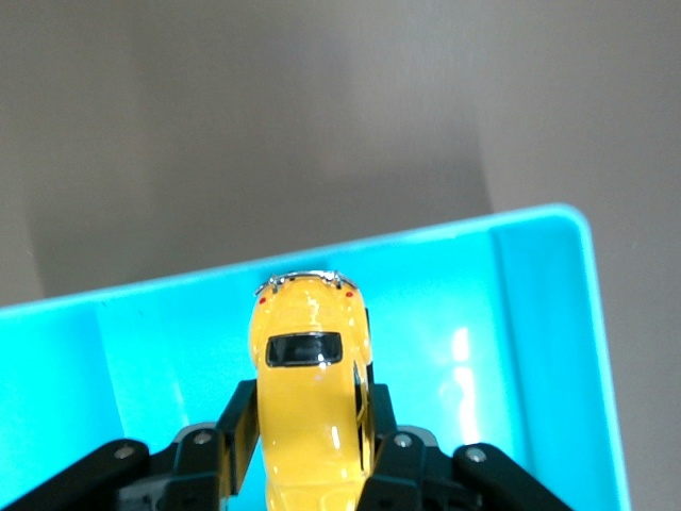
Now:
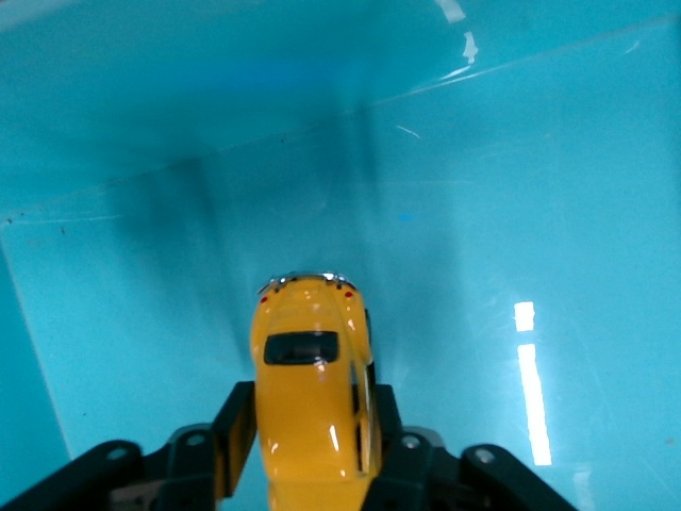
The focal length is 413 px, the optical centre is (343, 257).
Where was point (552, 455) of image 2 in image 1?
hidden
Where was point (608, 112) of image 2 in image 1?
[466, 269]
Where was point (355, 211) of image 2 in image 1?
hidden
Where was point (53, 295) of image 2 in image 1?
[130, 354]
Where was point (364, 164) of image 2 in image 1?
hidden
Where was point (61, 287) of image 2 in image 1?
[136, 349]
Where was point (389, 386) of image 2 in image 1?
on the gripper
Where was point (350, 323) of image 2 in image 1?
moved
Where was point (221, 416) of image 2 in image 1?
on the gripper
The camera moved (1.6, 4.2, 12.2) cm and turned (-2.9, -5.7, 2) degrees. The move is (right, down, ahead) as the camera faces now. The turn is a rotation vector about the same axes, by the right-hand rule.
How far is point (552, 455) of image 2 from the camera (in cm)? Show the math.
Same point in image 1: hidden, so can't triangulate
Depth by eye ≈ 16.4 cm
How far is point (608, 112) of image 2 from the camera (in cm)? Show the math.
Same point in image 1: (466, 269)
Lens distortion: small
Without the rotation = (466, 269) rotated by (2.9, 5.7, -2) degrees = (512, 243)
Parallax in y = 243 - 112 = 131 px
Pixels from centre = 243 - 257 = -14 px
Depth = (focal length · move down - pixels from centre · move ahead) / parallax = (413 · 4.2 - (-14) · 12.2) / 131 = (1734.6 - (-170.8)) / 131 = 1905.4 / 131 = 14.5 cm
